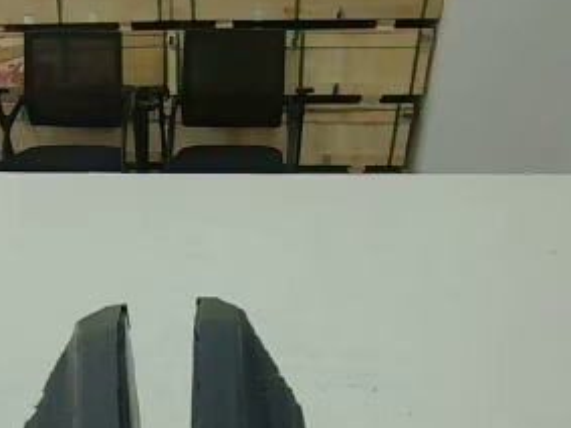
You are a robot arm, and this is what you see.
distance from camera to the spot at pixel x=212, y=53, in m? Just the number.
2.522
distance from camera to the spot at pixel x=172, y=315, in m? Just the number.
0.299
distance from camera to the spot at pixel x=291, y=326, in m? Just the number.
0.298
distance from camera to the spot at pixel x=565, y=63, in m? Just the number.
2.605
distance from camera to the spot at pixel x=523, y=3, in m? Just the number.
2.595
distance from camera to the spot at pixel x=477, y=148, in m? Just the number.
2.690
